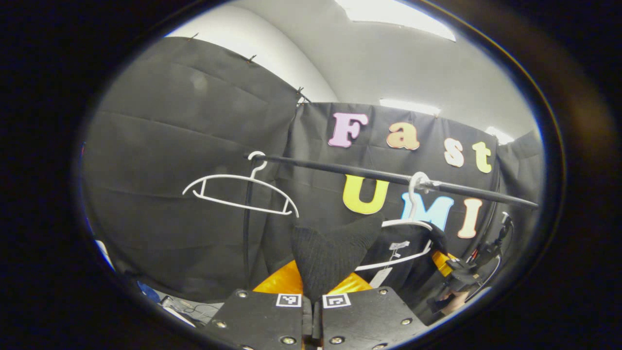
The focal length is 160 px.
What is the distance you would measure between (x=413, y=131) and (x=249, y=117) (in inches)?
47.20

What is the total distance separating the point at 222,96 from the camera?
72.0cm

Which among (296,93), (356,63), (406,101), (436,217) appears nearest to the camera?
(436,217)

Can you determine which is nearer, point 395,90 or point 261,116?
point 261,116

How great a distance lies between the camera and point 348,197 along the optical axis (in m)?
1.02

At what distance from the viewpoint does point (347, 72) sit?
2274 millimetres

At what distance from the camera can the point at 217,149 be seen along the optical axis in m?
0.77

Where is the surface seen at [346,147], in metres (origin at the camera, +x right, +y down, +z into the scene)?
(0.273, -0.259, 1.143)

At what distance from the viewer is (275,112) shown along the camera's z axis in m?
1.11

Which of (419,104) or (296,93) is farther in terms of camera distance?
(419,104)

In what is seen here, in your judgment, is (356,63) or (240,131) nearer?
(240,131)

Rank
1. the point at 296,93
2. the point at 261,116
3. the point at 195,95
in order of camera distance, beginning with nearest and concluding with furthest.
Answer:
1. the point at 195,95
2. the point at 261,116
3. the point at 296,93

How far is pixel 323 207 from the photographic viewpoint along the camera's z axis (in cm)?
105.1

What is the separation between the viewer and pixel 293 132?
1255mm

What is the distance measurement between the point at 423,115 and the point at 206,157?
5.092ft

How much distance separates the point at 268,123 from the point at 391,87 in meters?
2.59

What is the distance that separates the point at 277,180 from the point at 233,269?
884 mm

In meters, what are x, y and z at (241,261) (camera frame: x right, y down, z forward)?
(-0.529, 0.728, 0.938)

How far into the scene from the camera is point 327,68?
92.11 inches

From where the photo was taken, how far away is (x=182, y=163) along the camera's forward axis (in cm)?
59.6

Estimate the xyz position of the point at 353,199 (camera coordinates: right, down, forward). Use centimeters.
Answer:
(28.5, 16.5, 100.2)

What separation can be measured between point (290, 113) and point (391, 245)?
1.33m

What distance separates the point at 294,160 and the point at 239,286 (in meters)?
1.29
